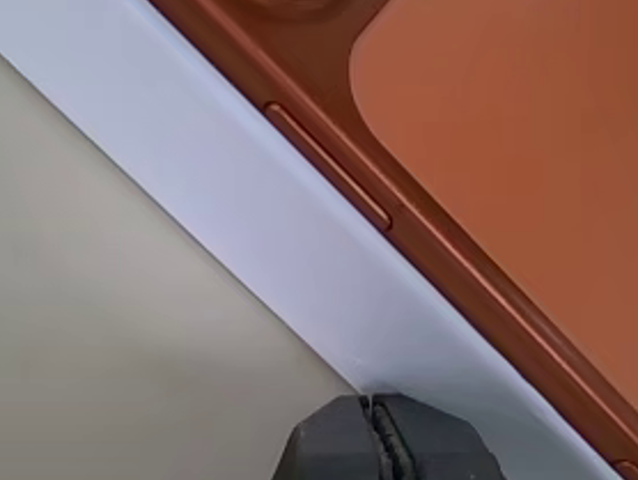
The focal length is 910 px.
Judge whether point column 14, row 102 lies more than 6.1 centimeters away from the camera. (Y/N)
Y
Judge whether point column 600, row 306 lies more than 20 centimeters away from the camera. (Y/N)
N
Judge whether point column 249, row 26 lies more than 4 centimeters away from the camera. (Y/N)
Y
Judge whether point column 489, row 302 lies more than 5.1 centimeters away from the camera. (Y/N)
Y
